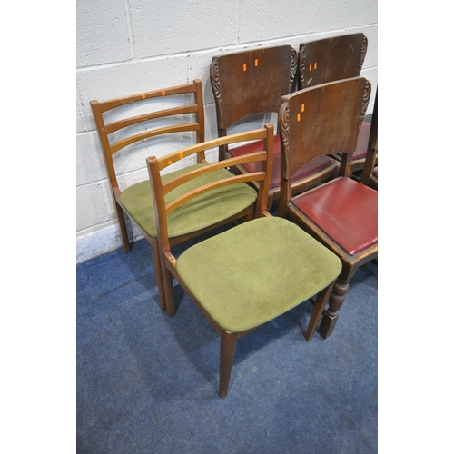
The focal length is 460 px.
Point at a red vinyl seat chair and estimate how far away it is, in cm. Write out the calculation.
Location: (339, 195)
Edges: (320, 84), (331, 331)
Size in pixels = √((331 − 320)² + (331 − 84)²) = 247 px
Actual size ≈ 83.7 cm
Distance from the camera = focal length × actual size / size in pixels = 460 × 83.7 / 247 = 155.9 cm
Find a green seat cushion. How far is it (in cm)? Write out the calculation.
Location: (256, 271)
Edges: (185, 284), (338, 259)
Size in pixels = √((338 − 185)² + (284 − 259)²) = 155 px
Actual size ≈ 45.8 cm
Distance from the camera = focal length × actual size / size in pixels = 460 × 45.8 / 155 = 135.9 cm
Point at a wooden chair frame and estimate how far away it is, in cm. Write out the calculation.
Location: (172, 206)
Edges: (212, 141), (221, 397)
Size in pixels = √((221 − 212)² + (397 − 141)²) = 256 px
Actual size ≈ 78.9 cm
Distance from the camera = focal length × actual size / size in pixels = 460 × 78.9 / 256 = 141.8 cm
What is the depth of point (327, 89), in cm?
149.6
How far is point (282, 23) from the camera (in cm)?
183.3
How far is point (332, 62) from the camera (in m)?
1.99
